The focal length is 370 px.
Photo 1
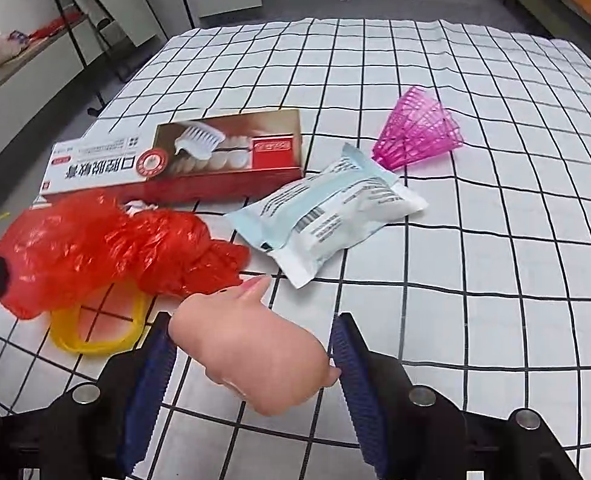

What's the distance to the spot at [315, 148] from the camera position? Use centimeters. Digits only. 30.3
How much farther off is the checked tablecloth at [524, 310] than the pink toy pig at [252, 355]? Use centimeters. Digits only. 10.1
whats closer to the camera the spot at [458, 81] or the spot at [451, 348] spot at [451, 348]
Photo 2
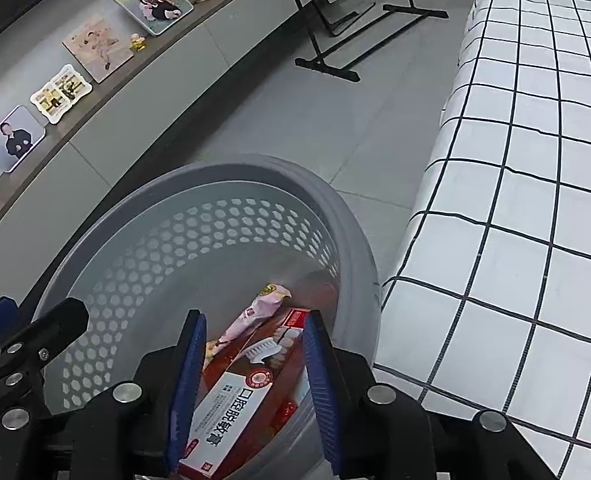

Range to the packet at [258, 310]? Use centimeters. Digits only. 36.9
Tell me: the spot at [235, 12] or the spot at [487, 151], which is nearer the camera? spot at [487, 151]
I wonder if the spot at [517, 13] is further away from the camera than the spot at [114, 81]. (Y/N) N
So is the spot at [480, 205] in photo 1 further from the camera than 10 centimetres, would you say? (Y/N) Y
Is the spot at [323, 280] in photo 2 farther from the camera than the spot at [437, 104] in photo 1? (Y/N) Y
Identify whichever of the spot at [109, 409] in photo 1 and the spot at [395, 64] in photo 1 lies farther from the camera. spot at [395, 64] in photo 1
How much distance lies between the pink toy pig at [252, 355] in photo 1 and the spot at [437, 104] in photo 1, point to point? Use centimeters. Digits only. 23.4
